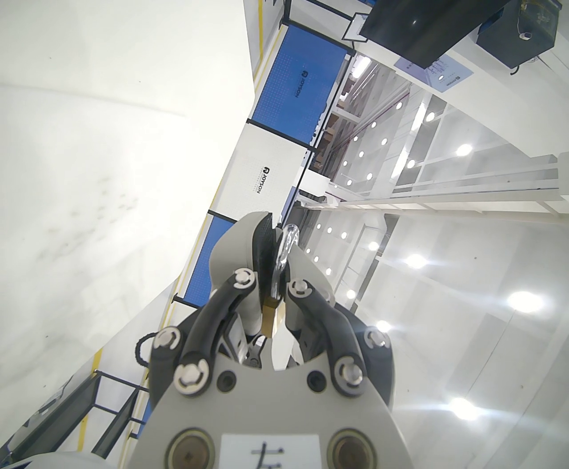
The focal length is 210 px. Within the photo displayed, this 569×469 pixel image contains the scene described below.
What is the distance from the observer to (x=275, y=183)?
3.387 m

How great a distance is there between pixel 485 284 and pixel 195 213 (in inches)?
308.62

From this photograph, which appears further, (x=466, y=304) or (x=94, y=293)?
(x=466, y=304)

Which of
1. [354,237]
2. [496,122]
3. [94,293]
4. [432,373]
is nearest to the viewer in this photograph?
[94,293]

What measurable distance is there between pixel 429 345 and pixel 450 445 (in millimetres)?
2485

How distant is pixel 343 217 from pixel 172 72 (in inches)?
344.75

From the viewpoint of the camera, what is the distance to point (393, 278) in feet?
21.240

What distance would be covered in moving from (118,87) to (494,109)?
450.9 cm

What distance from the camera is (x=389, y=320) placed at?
618.2 centimetres

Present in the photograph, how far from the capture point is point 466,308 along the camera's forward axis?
18.093ft

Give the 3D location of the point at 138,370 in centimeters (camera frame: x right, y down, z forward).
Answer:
(-214.6, 211.8, 317.0)

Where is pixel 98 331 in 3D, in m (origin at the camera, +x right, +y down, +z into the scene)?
(-0.277, 0.152, 0.314)

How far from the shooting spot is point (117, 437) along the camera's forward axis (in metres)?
1.623

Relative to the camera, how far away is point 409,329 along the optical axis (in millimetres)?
5769

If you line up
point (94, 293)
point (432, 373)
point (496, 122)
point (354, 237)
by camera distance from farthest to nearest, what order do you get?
point (354, 237)
point (432, 373)
point (496, 122)
point (94, 293)

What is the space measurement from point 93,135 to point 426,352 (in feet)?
24.948

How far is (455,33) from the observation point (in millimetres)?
1528

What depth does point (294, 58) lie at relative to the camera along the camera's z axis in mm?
3154

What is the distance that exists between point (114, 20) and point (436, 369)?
26.006 ft

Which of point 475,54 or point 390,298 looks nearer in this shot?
point 475,54

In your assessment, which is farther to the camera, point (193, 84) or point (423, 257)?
point (423, 257)

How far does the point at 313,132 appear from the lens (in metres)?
3.296

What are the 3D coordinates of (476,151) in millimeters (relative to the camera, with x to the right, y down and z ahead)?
(4463, -1854, 4433)
